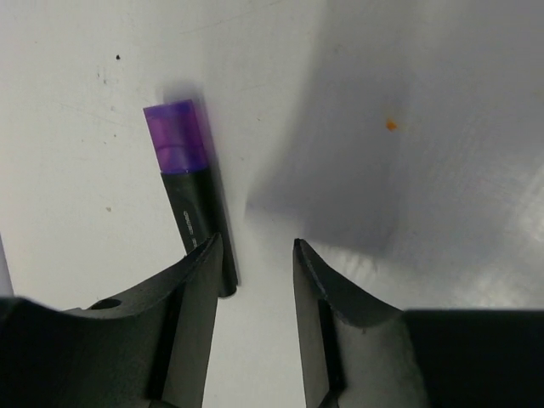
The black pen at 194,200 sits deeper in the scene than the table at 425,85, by 0.049 metres.
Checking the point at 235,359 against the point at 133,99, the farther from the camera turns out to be the point at 235,359.
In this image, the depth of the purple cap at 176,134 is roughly 0.153 metres.
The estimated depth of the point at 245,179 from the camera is 0.161 metres.
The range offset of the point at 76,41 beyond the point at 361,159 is 0.047 metres.
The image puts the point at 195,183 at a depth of 0.160 metres.
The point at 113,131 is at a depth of 0.191 metres.
